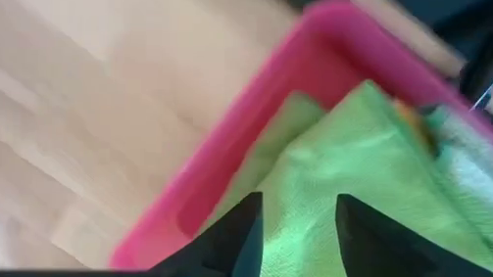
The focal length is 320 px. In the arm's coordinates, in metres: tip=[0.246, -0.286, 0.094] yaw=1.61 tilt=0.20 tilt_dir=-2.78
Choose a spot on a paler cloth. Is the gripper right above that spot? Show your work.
Paler cloth: pixel (488, 196)
Going straight down, the gripper lands at: (297, 177)
Gap right in the image ~ 0.088 m
Gap up in the image ~ -0.003 m
Image right, in the arm's axes = (cos(yaw), sin(yaw)) = (cos(1.61), sin(1.61)) = (-0.039, 0.999)
Image up, in the arm's axes = (-sin(yaw), cos(yaw)) = (-0.999, -0.039)
Move = gap right * image right + gap up * image up = 0.088 * (-0.039, 0.999) + (-0.003) * (-0.999, -0.039) = (0.000, 0.088) m
Target = tip + move = (0.246, -0.286) + (0.000, 0.088) = (0.246, -0.198) m
Length of the move = sqrt(0.000**2 + 0.088**2) = 0.088 m
Lined up (within 0.02 m)? 0.088 >= 0.02, so no
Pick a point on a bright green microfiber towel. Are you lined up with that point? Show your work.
Bright green microfiber towel: pixel (351, 180)
Going straight down, the gripper lands at: (297, 177)
Gap right in the image ~ 0.028 m
Gap up in the image ~ -0.001 m
Image right, in the arm's axes = (cos(yaw), sin(yaw)) = (cos(1.61), sin(1.61)) = (-0.039, 0.999)
Image up, in the arm's axes = (-sin(yaw), cos(yaw)) = (-0.999, -0.039)
Move = gap right * image right + gap up * image up = 0.028 * (-0.039, 0.999) + (-0.001) * (-0.999, -0.039) = (0.000, 0.028) m
Target = tip + move = (0.246, -0.286) + (0.000, 0.028) = (0.246, -0.258) m
Length of the move = sqrt(0.000**2 + 0.028**2) = 0.028 m
Lined up (within 0.02 m)? 0.028 >= 0.02, so no
